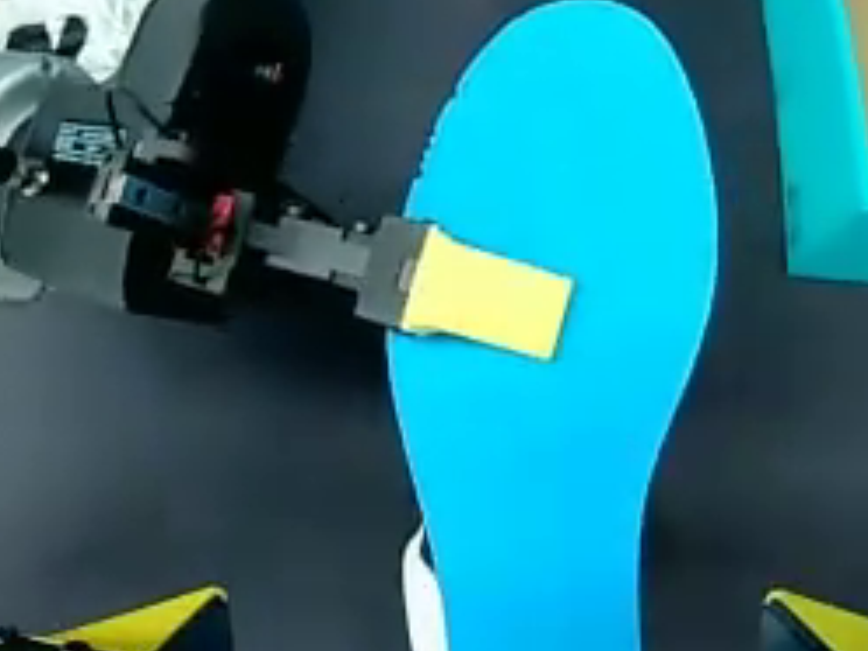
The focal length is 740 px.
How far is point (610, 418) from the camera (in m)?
0.195
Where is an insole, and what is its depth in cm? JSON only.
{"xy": [565, 166], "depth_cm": 19.9}
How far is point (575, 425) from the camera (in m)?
0.196
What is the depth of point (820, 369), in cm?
50.5
